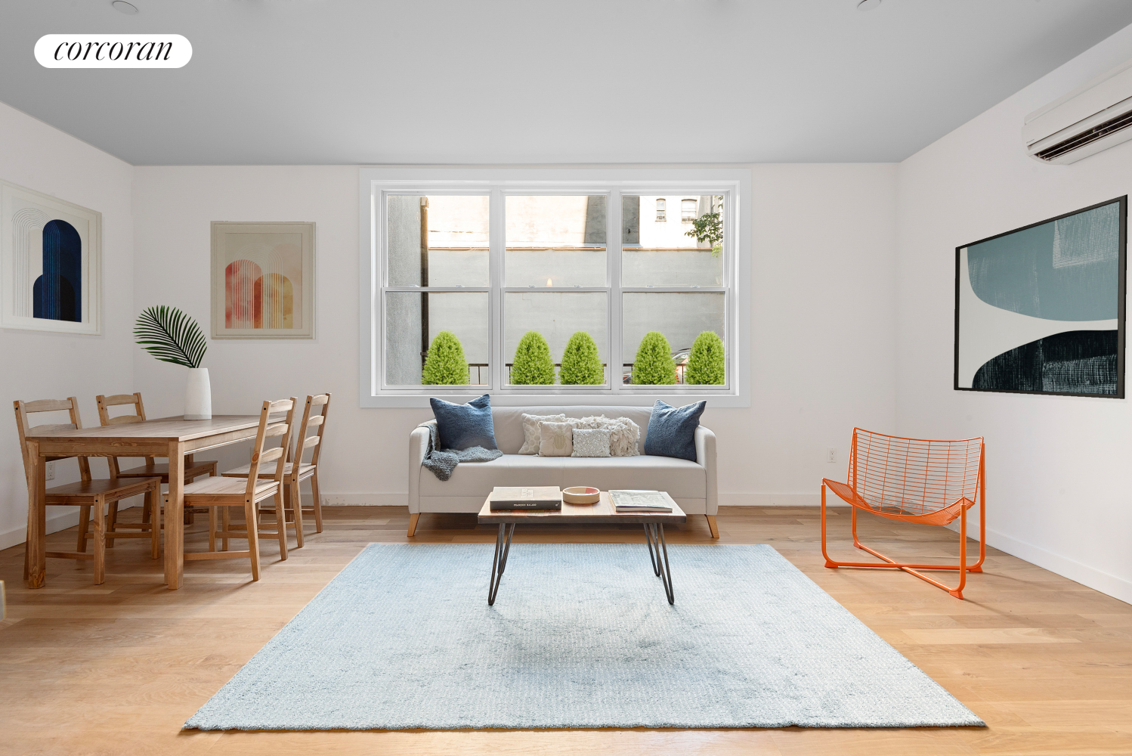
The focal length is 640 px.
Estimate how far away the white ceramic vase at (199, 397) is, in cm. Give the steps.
Endpoints: (197, 368), (197, 419)
Physical span ≈ 32.8 cm
Span in the image = 419 - 368 = 51 px
Depth = focal length · physical span / span in the image = 640 · 32.8 / 51 = 411.6 cm
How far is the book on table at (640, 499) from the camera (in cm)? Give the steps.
Endpoints: (611, 500), (667, 500)
Physical span ≈ 25.2 cm
Span in the image = 667 - 611 = 56 px
Depth = focal length · physical span / span in the image = 640 · 25.2 / 56 = 288.0 cm
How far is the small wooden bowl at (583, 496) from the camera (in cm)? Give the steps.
Endpoints: (562, 495), (599, 495)
Physical span ≈ 17.0 cm
Span in the image = 599 - 562 = 37 px
Depth = focal length · physical span / span in the image = 640 · 17.0 / 37 = 294.1 cm
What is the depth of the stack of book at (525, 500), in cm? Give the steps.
Endpoints: (488, 499), (562, 498)
Physical span ≈ 32.9 cm
Span in the image = √((562 - 488)² + (499 - 498)²) = 74 px
Depth = focal length · physical span / span in the image = 640 · 32.9 / 74 = 284.5 cm
